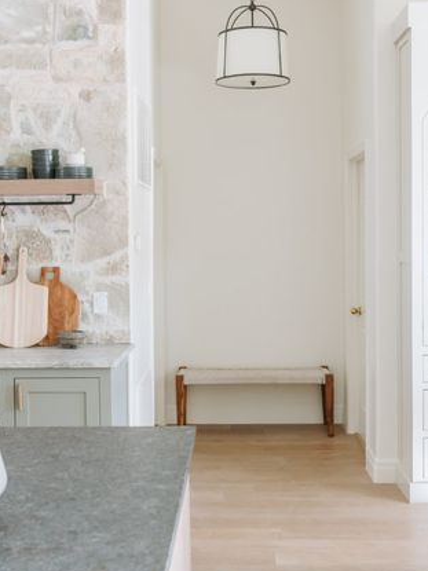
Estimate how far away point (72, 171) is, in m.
3.94
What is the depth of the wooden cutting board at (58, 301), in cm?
413.7
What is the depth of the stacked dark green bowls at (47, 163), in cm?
394.9
